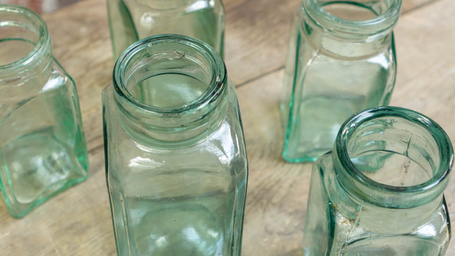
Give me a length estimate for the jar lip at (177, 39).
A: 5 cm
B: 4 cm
A: 5 cm
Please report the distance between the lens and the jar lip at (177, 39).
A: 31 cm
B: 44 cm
B: 44 cm
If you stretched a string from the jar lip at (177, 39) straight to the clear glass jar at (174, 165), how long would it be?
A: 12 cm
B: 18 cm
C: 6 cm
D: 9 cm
C: 6 cm
